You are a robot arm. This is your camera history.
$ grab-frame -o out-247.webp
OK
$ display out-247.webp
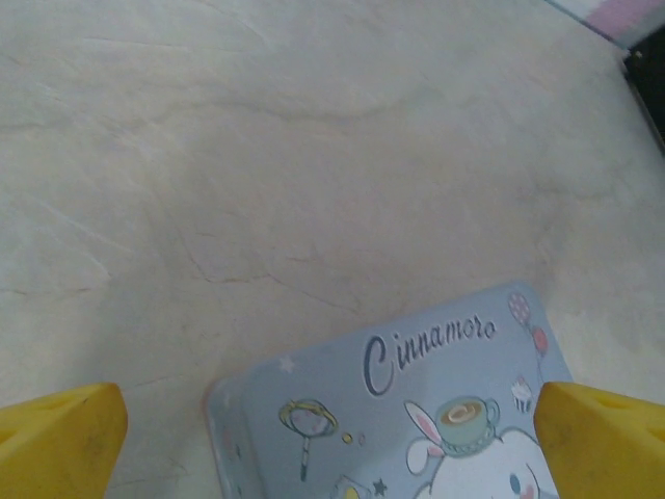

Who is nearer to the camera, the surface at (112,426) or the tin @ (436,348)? surface at (112,426)
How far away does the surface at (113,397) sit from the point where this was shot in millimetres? 89
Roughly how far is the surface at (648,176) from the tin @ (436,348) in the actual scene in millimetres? 545
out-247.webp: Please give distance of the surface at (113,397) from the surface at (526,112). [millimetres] 482
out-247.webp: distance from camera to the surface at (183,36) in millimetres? 267
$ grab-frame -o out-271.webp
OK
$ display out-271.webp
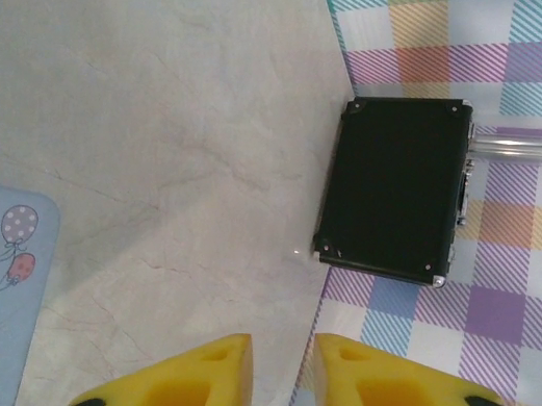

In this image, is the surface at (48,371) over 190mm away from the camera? Yes.
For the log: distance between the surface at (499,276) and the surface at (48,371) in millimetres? 725
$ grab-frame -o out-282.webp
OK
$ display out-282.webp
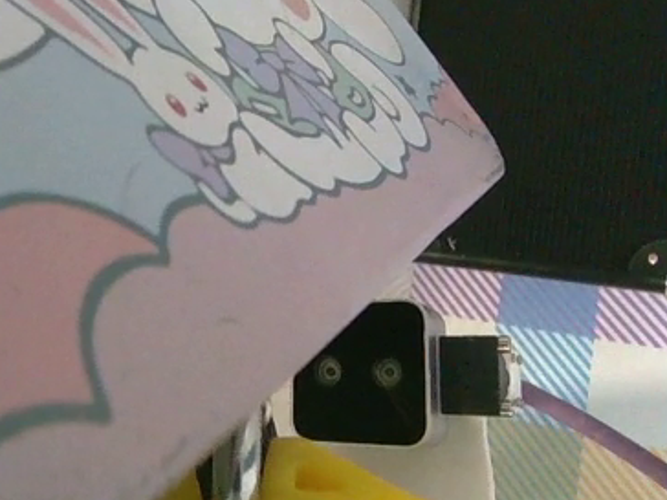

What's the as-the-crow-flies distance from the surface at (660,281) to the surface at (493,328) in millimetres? 235
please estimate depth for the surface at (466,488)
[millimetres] 209
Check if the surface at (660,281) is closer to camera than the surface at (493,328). Yes.
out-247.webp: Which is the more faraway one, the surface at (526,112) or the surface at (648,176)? surface at (648,176)
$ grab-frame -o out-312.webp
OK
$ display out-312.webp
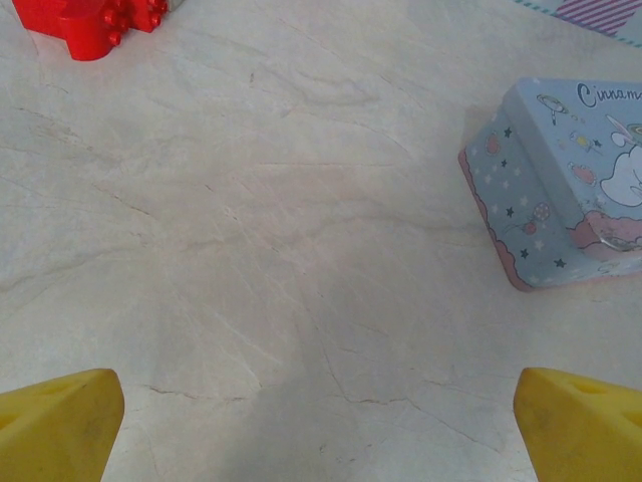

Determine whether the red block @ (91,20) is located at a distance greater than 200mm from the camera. Yes.
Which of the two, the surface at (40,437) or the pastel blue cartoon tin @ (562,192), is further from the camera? pastel blue cartoon tin @ (562,192)
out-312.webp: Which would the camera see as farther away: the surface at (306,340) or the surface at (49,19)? surface at (49,19)
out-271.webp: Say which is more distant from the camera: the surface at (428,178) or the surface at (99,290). surface at (428,178)
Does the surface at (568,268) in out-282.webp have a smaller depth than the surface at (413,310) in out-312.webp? No.
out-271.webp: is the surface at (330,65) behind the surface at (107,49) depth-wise Yes.
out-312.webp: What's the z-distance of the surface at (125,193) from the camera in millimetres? 238
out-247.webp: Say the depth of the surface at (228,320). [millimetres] 218
